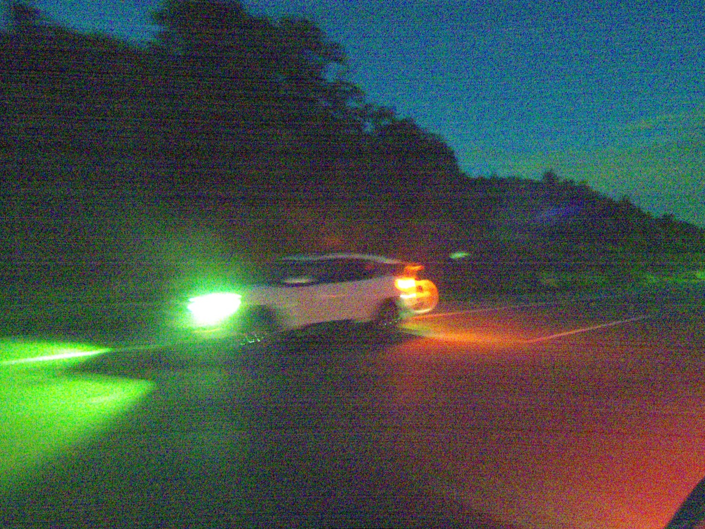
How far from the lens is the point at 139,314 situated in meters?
11.0

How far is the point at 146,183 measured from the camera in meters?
18.7

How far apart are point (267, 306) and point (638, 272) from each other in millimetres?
36084

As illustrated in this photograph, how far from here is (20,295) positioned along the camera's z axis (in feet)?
36.1

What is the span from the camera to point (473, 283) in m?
21.2

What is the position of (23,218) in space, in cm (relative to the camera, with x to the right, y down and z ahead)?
(-1021, -137, 1394)

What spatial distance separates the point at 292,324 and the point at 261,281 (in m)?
0.89

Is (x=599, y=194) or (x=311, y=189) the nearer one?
(x=311, y=189)

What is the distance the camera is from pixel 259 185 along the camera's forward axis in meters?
26.0

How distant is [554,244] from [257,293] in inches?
1359

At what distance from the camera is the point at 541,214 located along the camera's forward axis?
43.4 metres

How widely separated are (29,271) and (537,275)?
23940 millimetres

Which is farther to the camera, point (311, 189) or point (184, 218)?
point (311, 189)

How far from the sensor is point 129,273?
13.7m

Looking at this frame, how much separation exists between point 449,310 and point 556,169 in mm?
59309

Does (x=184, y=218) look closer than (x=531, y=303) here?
No

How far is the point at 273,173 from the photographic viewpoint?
2534cm

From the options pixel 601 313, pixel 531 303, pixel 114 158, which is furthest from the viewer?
pixel 114 158

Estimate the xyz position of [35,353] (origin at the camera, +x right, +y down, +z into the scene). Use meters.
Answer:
(-5.06, 1.36, 7.19)

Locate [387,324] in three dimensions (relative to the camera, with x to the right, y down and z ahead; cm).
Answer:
(69, 111, 845)

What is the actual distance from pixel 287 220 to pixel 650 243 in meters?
50.7

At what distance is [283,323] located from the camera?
23.5 feet

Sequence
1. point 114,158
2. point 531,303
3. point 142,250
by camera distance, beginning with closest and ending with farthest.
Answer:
1. point 142,250
2. point 531,303
3. point 114,158
